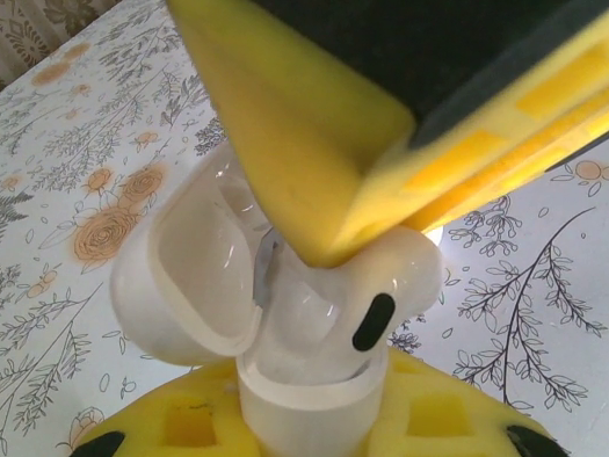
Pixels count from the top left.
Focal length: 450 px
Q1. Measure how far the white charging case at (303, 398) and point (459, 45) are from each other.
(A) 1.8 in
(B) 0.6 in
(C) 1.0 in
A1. (A)

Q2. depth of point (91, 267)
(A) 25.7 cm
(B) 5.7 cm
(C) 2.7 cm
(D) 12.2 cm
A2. (A)

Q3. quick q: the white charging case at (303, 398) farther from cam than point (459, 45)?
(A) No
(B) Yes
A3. (B)

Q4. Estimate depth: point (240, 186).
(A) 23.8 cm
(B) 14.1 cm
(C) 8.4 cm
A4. (C)

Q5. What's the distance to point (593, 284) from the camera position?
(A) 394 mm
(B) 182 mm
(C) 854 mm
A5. (B)

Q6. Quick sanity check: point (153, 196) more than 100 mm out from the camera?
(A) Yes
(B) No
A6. (A)

